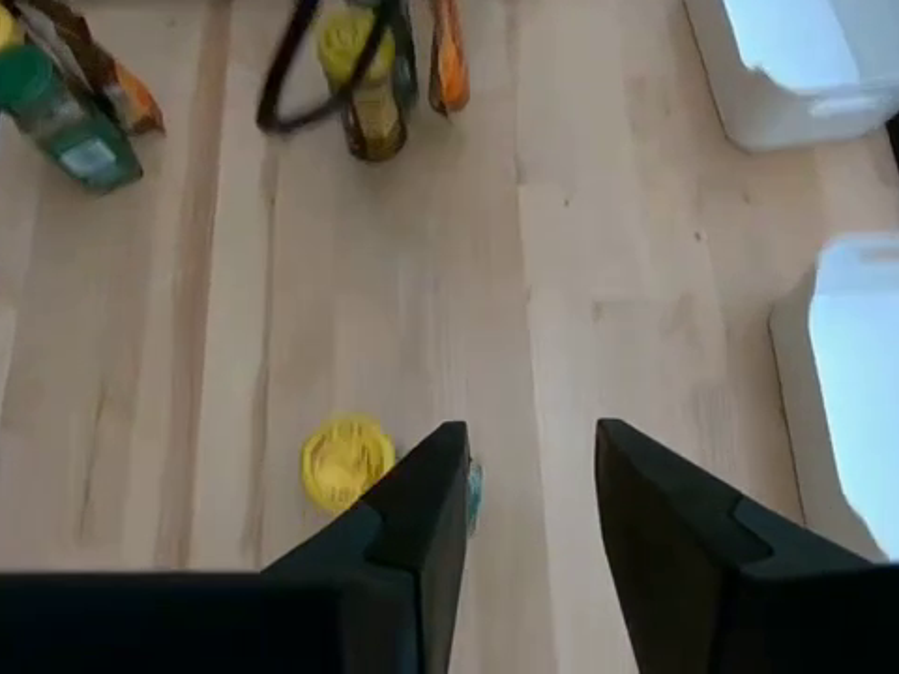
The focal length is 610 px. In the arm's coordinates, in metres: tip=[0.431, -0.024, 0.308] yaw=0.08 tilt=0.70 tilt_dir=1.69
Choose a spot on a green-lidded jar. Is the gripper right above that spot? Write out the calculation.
Green-lidded jar: at (64, 122)
Spot straight below the gripper: (505, 526)
Error right in the picture ≈ -0.288 m
Error up in the picture ≈ 0.251 m
Picture right, in the arm's axes = (cos(yaw), sin(yaw)) = (cos(0.08), sin(0.08)) = (0.997, 0.080)
Picture up, in the arm's axes = (-sin(yaw), cos(yaw)) = (-0.080, 0.997)
Move = error right · picture right + error up · picture up = -0.288 · (0.997, 0.080) + 0.251 · (-0.080, 0.997) = (-0.307, 0.227) m
Goal = tip + move = (0.431, -0.024) + (-0.307, 0.227) = (0.124, 0.203) m
Distance to move = √((-0.307)² + 0.227²) = 0.382 m
Lined up (within 0.02 m)? 0.382 ≥ 0.02, so no
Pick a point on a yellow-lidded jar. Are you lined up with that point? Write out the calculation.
Yellow-lidded jar: at (347, 450)
Spot straight below the gripper: (505, 526)
Error right in the picture ≈ -0.082 m
Error up in the picture ≈ 0.033 m
Picture right, in the arm's axes = (cos(yaw), sin(yaw)) = (cos(0.08), sin(0.08)) = (0.997, 0.080)
Picture up, in the arm's axes = (-sin(yaw), cos(yaw)) = (-0.080, 0.997)
Move = error right · picture right + error up · picture up = -0.082 · (0.997, 0.080) + 0.033 · (-0.080, 0.997) = (-0.084, 0.026) m
Goal = tip + move = (0.431, -0.024) + (-0.084, 0.026) = (0.347, 0.002) m
Distance to move = √((-0.084)² + 0.026²) = 0.088 m
Lined up (within 0.02 m)? 0.088 ≥ 0.02, so no
